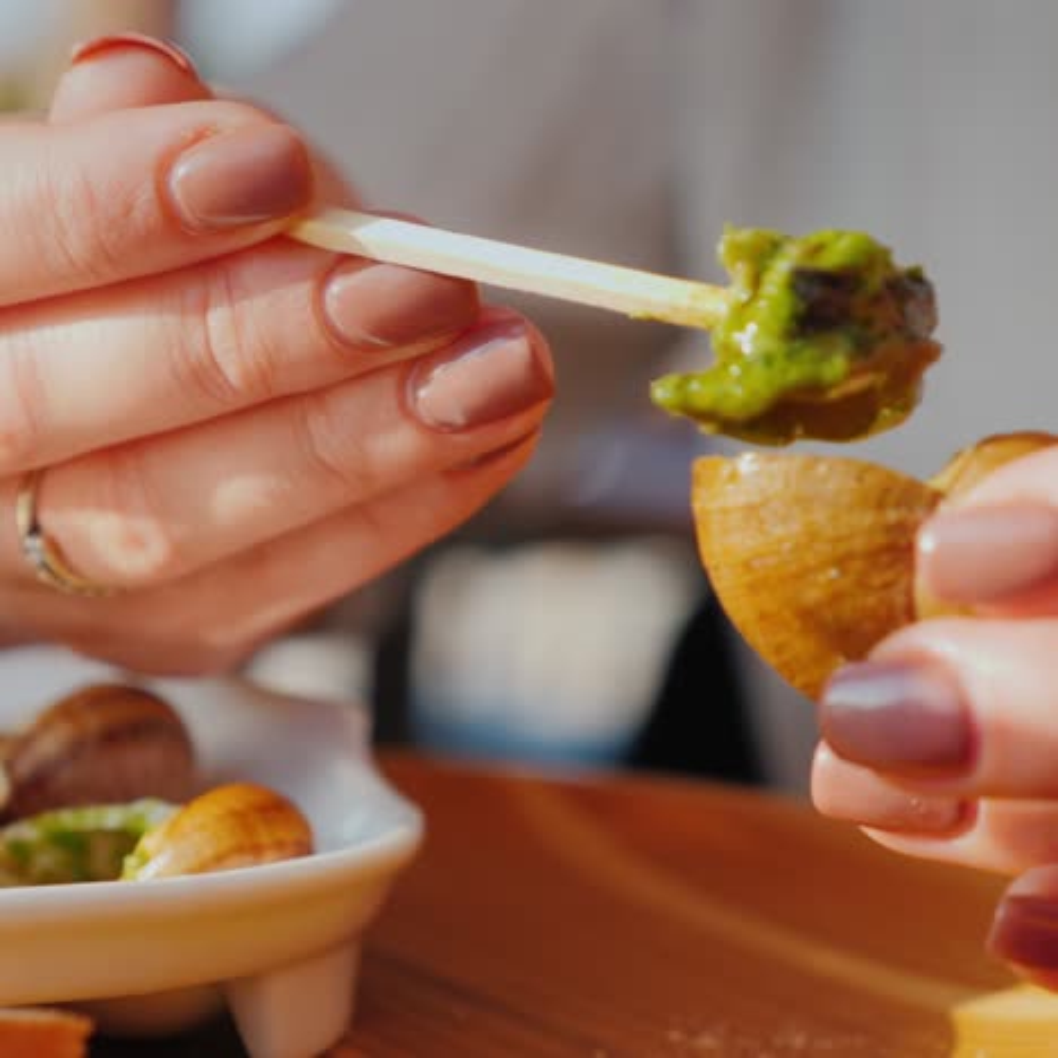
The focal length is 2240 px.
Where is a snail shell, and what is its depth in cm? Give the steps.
Location: (222, 835)
Opposite edges: (129, 857), (304, 817)
Span in pixels = sqrt((304 - 129)^2 + (857 - 817)^2) = 180 px
Actual span ≈ 2.1 cm
Depth = focal length * actual span / span in pixels = 2240 * 2.1 / 180 = 26.1 cm
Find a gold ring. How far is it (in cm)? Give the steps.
Location: (48, 548)
Opposite edges: (19, 482), (87, 597)
Span in pixels = sqrt((87 - 19)^2 + (597 - 482)^2) = 134 px
Actual span ≈ 1.8 cm
Depth = focal length * actual span / span in pixels = 2240 * 1.8 / 134 = 30.1 cm
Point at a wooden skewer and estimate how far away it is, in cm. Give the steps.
Location: (514, 267)
Opposite edges: (297, 222), (726, 308)
Span in pixels = sqrt((726 - 297)^2 + (308 - 222)^2) = 438 px
Actual span ≈ 4.8 cm
Depth = focal length * actual span / span in pixels = 2240 * 4.8 / 438 = 24.5 cm
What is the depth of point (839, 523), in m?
0.231
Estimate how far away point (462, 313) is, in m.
0.267
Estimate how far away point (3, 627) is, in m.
0.335
